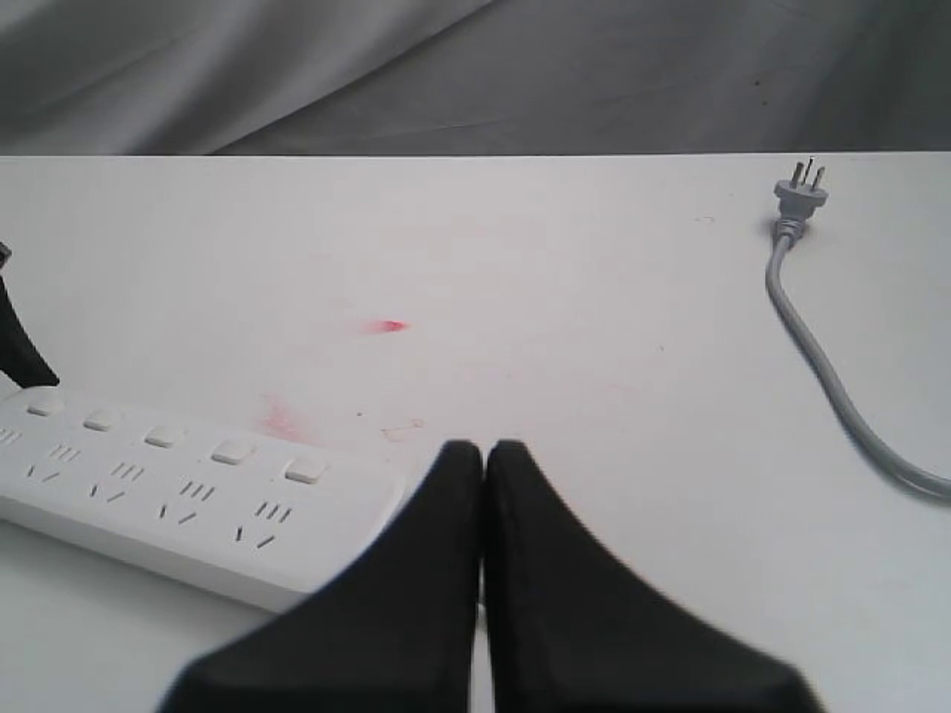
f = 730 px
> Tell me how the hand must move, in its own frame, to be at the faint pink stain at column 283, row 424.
105 mm left / 120 mm down / 264 mm forward
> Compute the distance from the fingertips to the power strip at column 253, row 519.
about 221 mm
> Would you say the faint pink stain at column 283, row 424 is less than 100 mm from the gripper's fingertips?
no
